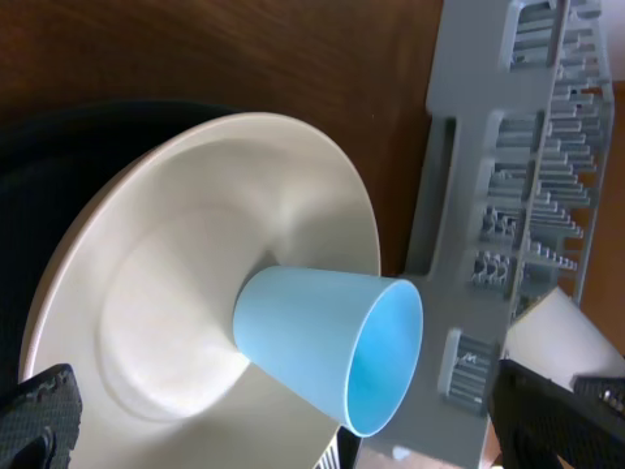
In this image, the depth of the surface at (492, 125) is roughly 0.36 m.
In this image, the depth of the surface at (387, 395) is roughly 0.23 m.
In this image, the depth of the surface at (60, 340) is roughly 0.14 m.
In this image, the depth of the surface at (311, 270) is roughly 0.24 m.
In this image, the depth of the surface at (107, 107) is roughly 0.16 m.
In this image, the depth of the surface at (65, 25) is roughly 0.16 m.
